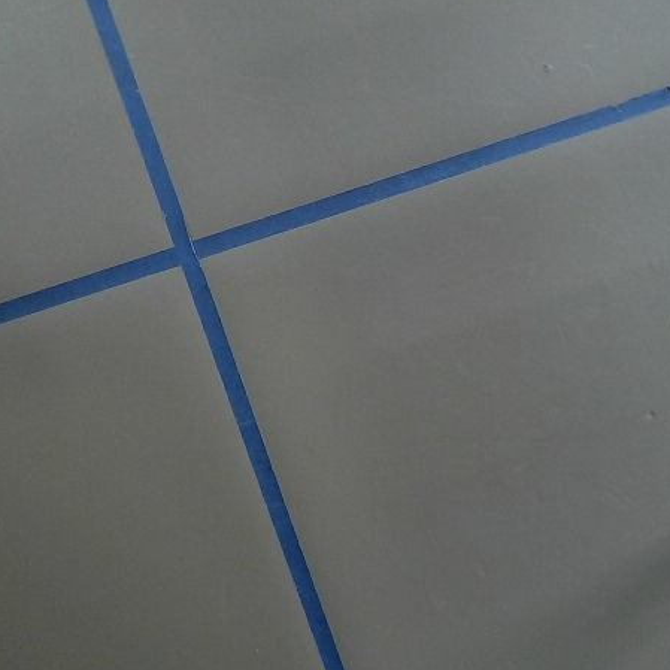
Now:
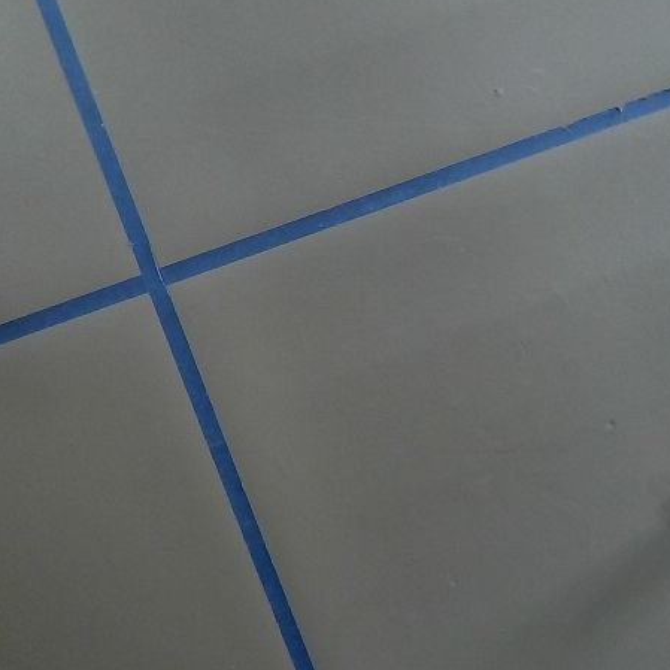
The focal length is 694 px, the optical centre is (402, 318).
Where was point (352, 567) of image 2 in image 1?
[382, 553]
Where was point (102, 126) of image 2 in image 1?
[136, 91]
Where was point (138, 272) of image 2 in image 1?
[170, 244]
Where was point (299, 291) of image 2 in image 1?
[335, 269]
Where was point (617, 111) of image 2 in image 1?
[669, 91]
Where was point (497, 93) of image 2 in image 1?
[546, 68]
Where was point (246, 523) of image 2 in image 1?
[275, 504]
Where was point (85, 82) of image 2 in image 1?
[120, 45]
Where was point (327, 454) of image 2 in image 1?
[359, 437]
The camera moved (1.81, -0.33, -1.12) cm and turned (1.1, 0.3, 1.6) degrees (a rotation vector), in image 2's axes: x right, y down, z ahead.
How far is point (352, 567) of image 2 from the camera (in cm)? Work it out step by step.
Match in image 1: (382, 553)
Lens distortion: small
Corrected for the turn = (382, 553) rotated by (-1.1, -0.3, -1.6) degrees = (385, 569)
Parallax in x = 385 - 352 = 33 px
Pixels from centre = 385 - 402 = -17 px
Depth = (focal length * move right - pixels from centre * move ahead) / parallax = (694 * 1.81 - (-17) * (-1.12)) / 33 = (1256.14 - 19.04) / 33 = 1237.1 / 33 = 37.5 cm
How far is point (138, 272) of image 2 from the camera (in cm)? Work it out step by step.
Match in image 1: (170, 244)
Lens distortion: small
Corrected for the turn = (170, 244) rotated by (-1.1, -0.3, -1.6) degrees = (165, 264)
Parallax in x = 165 - 138 = 27 px
Pixels from centre = 165 - 402 = -237 px
Depth = (focal length * move right - pixels from centre * move ahead) / parallax = (694 * 1.81 - (-237) * (-1.12)) / 27 = (1256.14 - 265.44) / 27 = 990.7 / 27 = 36.7 cm
